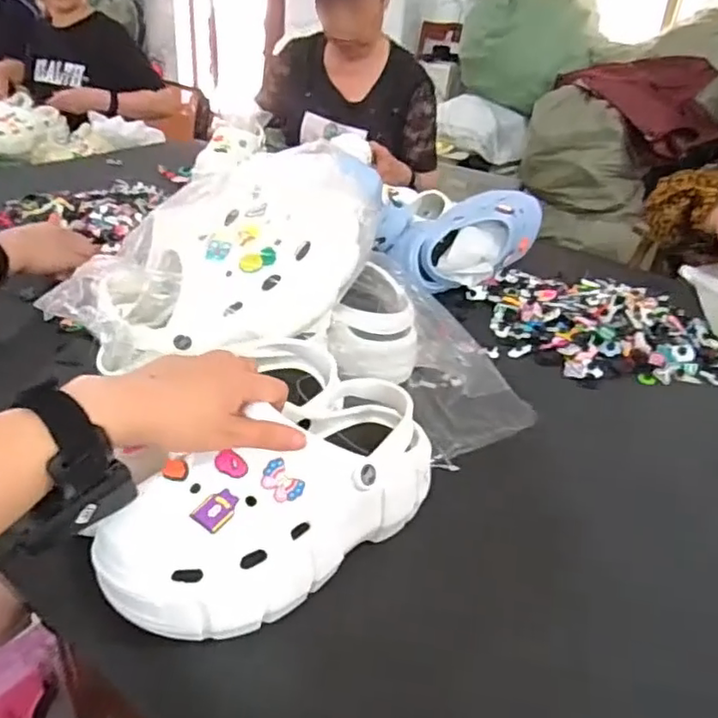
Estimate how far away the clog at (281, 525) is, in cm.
45.4
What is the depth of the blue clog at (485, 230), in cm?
88.7
